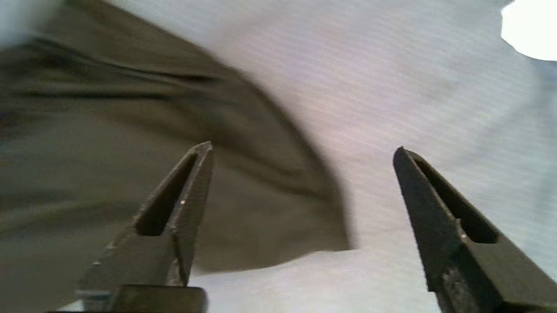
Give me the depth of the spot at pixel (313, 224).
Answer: I'd estimate 0.241 meters.
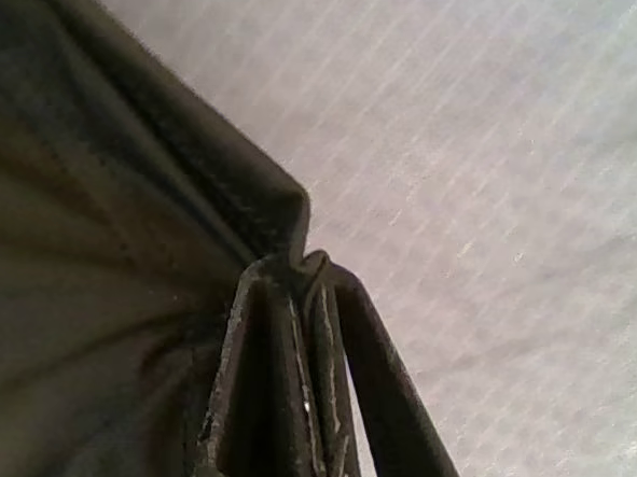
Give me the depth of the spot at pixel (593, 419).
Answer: I'd estimate 0.194 meters.
